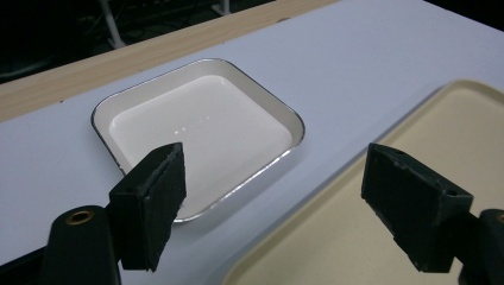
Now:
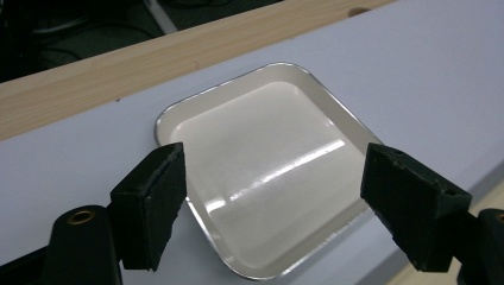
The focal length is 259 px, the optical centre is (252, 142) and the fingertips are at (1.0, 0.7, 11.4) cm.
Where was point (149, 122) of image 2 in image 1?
[88, 117]
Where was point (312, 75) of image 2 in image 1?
[234, 65]
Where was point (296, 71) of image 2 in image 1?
[222, 65]
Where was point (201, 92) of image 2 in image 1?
[135, 85]
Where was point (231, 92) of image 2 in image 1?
[164, 85]
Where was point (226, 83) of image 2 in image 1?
[159, 77]
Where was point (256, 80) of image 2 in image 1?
[187, 73]
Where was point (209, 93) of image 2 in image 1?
[143, 86]
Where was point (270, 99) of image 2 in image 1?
[201, 89]
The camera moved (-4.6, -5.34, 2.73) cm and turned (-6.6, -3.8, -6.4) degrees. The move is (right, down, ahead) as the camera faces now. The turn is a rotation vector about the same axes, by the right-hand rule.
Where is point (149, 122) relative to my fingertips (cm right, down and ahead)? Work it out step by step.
Same point in image 1: (88, 117)
Lens distortion: small
Corrected for the turn = (88, 117) rotated by (6.6, 3.8, 6.4) degrees = (113, 71)
Parallax in y = 71 - 122 = -51 px
Pixels from centre = 71 - 142 = -71 px
Depth = (focal length * move down - pixels from centre * move ahead) / parallax = (259 * (-5.34) - (-71) * 2.73) / (-51) = (-1383.06 - (-193.83)) / (-51) = -1189.23 / (-51) = 23.3 cm
Right of the camera = (x - centre x) * depth / focal length = (149 - 252) * 23.3 / 259 = -9.3 cm
Down from the camera = (y - centre y) * depth / focal length = (122 - 142) * 23.3 / 259 = -1.8 cm
From the fingertips = (right, down, depth) - fingertips = (-9.3, -1.8, 23.3) - (1.0, 0.7, 11.4) = (-10.3, -2.5, 11.9) cm
Is that point where the fingertips would close? no
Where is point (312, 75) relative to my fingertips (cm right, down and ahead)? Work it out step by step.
Same point in image 1: (234, 65)
Lens distortion: small
Corrected for the turn = (234, 65) rotated by (6.6, 3.8, 6.4) degrees = (262, 31)
Parallax in x = 262 - 312 = -50 px
Pixels from centre = 262 - 252 = 10 px
Depth = (focal length * move right - pixels from centre * move ahead) / parallax = (259 * (-4.6) - 10 * 2.73) / (-50) = (-1191.4 - 27.3) / (-50) = -1218.7 / (-50) = 24.4 cm
Right of the camera = (x - centre x) * depth / focal length = (312 - 252) * 24.4 / 259 = 5.7 cm
Down from the camera = (y - centre y) * depth / focal length = (75 - 142) * 24.4 / 259 = -6.3 cm
From the fingertips = (right, down, depth) - fingertips = (5.7, -6.3, 24.4) - (1.0, 0.7, 11.4) = (4.7, -7.0, 13.0) cm
Is that point where the fingertips would close? no
